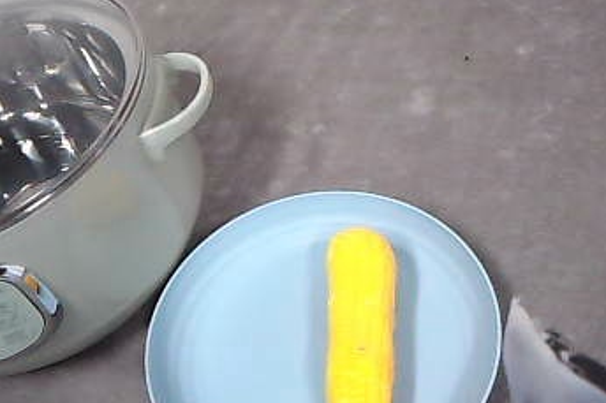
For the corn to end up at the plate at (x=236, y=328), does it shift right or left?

left

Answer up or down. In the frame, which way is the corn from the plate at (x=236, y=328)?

up

